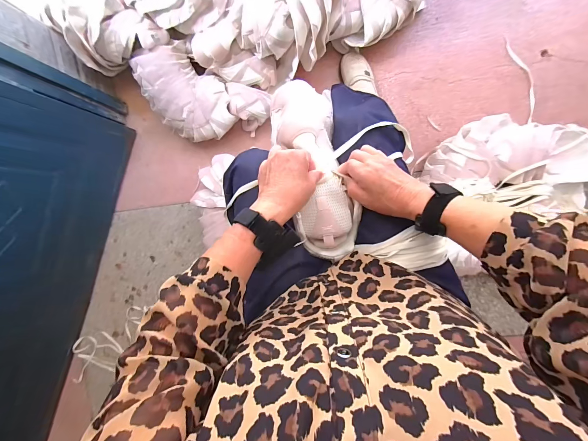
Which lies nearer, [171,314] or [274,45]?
[171,314]

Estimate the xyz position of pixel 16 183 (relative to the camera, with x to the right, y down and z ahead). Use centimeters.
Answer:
(-64.0, -8.4, 62.9)

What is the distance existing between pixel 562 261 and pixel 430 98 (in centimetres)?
73.7

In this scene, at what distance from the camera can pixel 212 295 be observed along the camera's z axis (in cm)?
26.4

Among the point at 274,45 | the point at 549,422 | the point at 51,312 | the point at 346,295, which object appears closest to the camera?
the point at 549,422

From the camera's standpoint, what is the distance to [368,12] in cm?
70.1

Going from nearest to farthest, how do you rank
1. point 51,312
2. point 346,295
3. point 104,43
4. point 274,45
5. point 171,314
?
point 171,314, point 346,295, point 274,45, point 104,43, point 51,312

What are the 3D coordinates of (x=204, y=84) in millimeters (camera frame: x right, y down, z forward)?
(-256, -385, 776)

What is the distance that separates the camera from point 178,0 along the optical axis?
2.168 ft

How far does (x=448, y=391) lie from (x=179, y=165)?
35.88 inches

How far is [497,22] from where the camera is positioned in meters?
0.783

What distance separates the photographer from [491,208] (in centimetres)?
27.8

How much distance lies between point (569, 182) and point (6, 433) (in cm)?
183.5

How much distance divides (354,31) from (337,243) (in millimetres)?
634

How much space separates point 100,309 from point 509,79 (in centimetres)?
153.1

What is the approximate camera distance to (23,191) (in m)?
0.653

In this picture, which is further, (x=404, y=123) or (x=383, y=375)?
(x=404, y=123)

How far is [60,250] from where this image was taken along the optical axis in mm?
826

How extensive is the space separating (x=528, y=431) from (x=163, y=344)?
257 mm

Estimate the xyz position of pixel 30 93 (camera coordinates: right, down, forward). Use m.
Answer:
(-0.604, -0.290, 0.628)

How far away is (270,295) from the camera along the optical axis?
0.426m

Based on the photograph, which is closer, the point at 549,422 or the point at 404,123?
the point at 549,422

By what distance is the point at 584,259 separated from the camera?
0.698 feet
